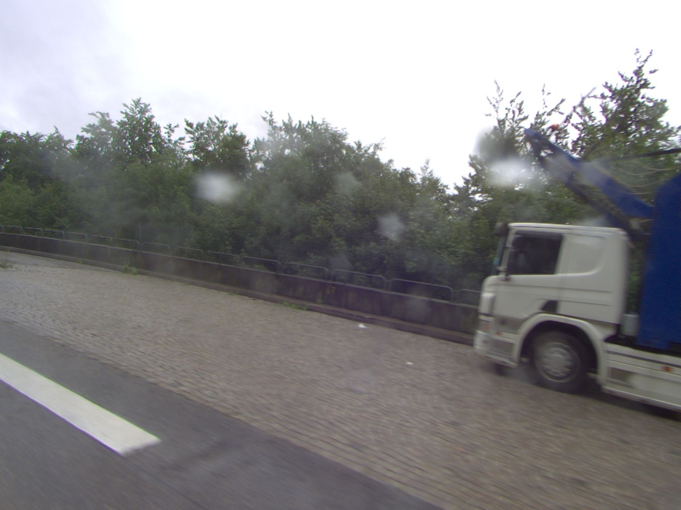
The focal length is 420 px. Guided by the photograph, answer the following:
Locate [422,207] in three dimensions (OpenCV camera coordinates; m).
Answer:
(3.35, -1.85, 16.89)

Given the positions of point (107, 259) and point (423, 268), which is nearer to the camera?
point (423, 268)

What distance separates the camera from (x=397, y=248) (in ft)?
50.8

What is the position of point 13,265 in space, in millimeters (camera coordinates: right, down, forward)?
(-10158, 345, 13821)

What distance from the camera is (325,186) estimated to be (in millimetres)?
20029

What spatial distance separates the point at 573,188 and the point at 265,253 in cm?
1396

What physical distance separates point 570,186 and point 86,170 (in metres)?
44.1

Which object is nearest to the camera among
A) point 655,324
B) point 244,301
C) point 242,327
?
point 655,324

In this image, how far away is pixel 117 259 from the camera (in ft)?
63.7

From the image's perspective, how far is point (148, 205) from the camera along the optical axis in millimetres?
26074

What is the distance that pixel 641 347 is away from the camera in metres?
5.83

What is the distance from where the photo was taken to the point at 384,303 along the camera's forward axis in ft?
40.0

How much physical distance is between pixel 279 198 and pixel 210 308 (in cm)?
1297

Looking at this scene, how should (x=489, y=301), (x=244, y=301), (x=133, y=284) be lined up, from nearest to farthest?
(x=489, y=301)
(x=244, y=301)
(x=133, y=284)

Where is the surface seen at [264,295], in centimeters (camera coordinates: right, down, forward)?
(-247, 128, 1406)

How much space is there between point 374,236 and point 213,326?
10.4 metres

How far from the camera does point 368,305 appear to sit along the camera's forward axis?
40.8 ft

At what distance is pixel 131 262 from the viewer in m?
18.9

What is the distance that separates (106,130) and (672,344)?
153 ft

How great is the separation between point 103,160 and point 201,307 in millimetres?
34857

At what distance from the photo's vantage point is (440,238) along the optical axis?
53.9ft
